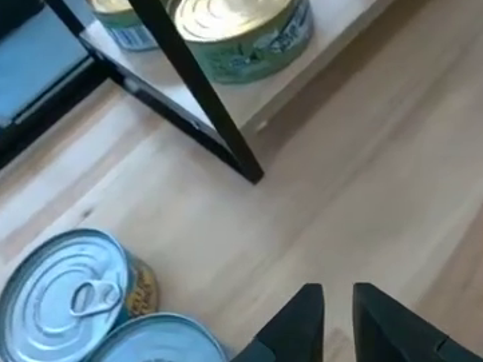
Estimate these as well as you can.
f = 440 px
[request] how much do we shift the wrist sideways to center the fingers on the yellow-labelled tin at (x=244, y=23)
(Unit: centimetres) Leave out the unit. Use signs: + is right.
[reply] -4.3
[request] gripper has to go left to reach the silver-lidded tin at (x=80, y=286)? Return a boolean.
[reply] true
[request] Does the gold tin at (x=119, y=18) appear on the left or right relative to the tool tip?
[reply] left
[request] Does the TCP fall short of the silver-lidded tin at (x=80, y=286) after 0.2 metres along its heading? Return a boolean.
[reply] false
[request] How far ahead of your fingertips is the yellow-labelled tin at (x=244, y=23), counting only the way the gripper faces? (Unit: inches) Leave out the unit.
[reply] 6.6
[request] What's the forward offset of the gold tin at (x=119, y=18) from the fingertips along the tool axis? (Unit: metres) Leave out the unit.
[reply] 0.231
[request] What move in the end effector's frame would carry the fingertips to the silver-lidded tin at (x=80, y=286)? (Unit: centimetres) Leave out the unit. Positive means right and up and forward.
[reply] -13.5, -5.7, 11.9
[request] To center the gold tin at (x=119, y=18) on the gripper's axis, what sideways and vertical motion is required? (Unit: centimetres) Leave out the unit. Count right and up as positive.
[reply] -13.7, 9.2
